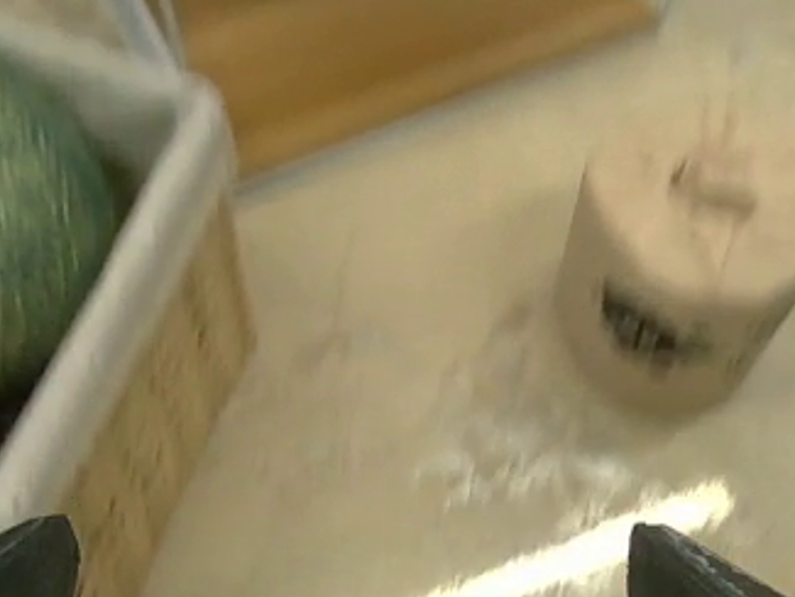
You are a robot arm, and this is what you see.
Operator: A puck slides from the tan roll horizontally toward the left border of the image. Will it go over the image's central vertical line?
Robot: yes
Operator: Would a leftward sideways sweep of the gripper, in the camera's view, be the direction that could clip the tan roll?
Robot: no
